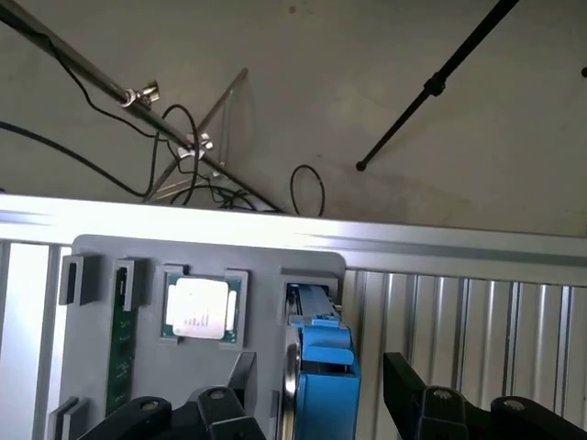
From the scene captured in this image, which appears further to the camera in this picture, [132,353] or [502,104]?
[502,104]

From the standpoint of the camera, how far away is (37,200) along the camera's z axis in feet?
0.921

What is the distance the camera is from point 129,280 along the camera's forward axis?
255 mm

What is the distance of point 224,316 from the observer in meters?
0.260

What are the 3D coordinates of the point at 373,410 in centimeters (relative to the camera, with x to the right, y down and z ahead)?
(6.3, 14.4, 27.8)

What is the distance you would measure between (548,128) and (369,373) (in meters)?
1.210

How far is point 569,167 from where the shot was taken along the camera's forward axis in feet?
3.696

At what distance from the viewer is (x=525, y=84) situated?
113.7 centimetres

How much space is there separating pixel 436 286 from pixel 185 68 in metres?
1.101

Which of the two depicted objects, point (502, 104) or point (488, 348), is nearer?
point (488, 348)

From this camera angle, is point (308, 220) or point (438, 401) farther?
point (308, 220)

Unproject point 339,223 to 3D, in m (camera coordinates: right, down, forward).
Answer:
(0.036, -0.001, 0.280)

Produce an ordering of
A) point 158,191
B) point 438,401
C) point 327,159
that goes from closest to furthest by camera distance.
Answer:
point 438,401
point 158,191
point 327,159

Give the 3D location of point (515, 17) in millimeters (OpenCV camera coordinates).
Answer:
(713, -663, 1146)

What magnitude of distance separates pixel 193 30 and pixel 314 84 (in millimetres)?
418

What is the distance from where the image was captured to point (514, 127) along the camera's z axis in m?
1.132

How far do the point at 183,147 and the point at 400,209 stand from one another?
0.692 meters

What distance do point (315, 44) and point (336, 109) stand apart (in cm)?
21.7

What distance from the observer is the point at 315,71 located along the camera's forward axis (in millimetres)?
1129

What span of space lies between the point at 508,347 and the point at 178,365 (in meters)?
0.256

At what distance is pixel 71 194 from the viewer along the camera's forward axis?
44.29 inches

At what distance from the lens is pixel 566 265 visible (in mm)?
280

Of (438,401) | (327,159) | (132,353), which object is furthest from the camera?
(327,159)
